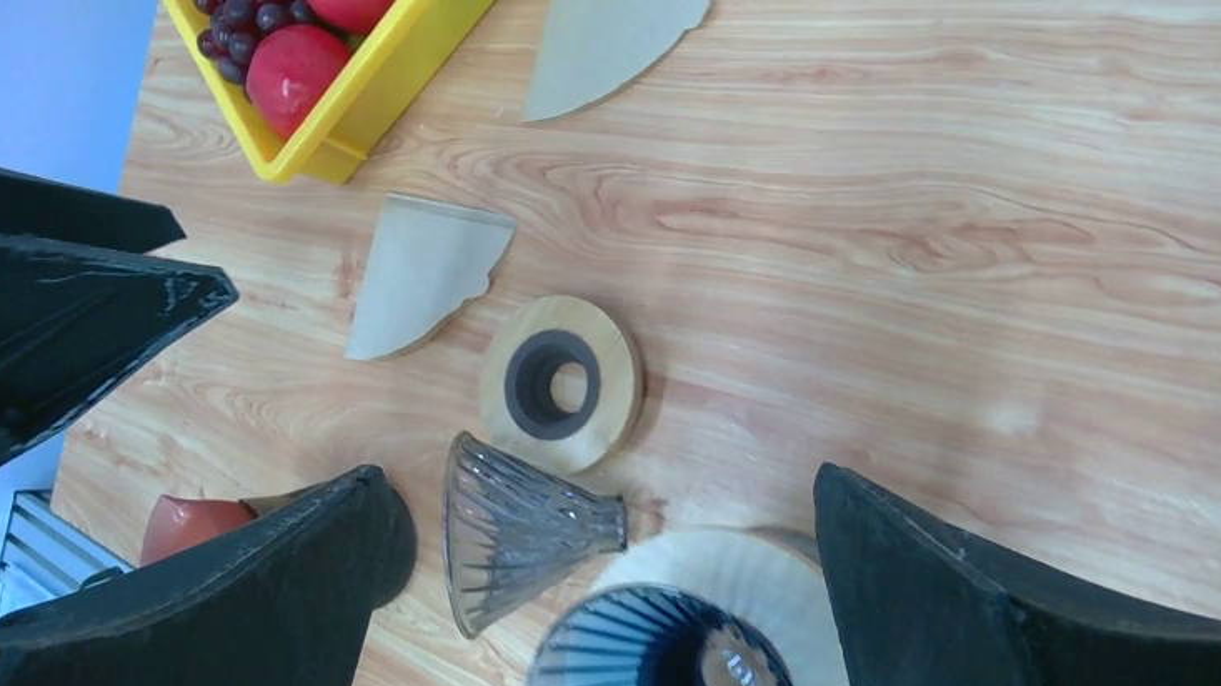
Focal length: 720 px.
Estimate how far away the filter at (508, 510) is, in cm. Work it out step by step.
Actual size ≈ 9.0 cm
Endpoints: (462, 433), (551, 583)
Size in the image = √((551 - 462)² + (583 - 433)²) = 174 px
Depth = focal length × actual size / size in the image = 720 × 9.0 / 174 = 37.2 cm
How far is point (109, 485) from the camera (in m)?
0.632
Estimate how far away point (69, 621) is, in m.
0.069
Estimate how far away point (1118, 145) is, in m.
0.300
